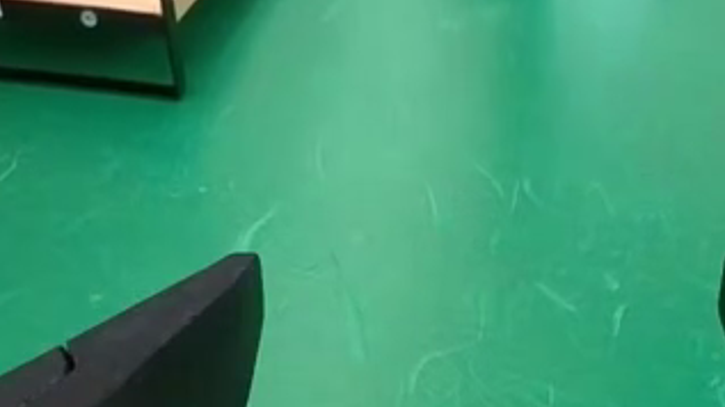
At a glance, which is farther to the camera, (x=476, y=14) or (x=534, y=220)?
(x=476, y=14)

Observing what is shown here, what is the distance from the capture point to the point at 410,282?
28.2 cm

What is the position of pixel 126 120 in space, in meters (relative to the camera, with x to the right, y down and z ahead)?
(-0.110, -0.040, 0.357)

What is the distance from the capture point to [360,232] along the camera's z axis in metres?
0.30

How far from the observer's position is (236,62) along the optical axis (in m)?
0.40

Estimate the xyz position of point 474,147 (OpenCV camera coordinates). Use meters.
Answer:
(0.054, -0.027, 0.350)

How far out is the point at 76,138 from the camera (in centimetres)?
34.5

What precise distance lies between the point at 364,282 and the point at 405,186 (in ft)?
0.20

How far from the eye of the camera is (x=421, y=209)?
314 millimetres

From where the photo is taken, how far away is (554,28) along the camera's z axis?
45.1cm

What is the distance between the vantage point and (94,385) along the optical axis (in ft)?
0.23

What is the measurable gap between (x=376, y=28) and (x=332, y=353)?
0.24m

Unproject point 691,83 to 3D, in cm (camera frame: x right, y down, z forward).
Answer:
(18.8, -6.8, 40.5)

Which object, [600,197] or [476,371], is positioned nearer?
[476,371]

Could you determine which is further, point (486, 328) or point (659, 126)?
point (659, 126)

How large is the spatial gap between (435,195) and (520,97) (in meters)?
0.10

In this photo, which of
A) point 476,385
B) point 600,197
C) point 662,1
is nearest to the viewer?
point 476,385

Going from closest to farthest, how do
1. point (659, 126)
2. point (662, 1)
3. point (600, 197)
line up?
point (600, 197) < point (659, 126) < point (662, 1)

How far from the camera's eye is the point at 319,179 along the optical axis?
12.87 inches

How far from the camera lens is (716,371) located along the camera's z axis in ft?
0.83

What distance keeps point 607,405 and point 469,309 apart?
5.8cm

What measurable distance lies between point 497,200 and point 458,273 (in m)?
0.05

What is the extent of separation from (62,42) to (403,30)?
18.8 cm
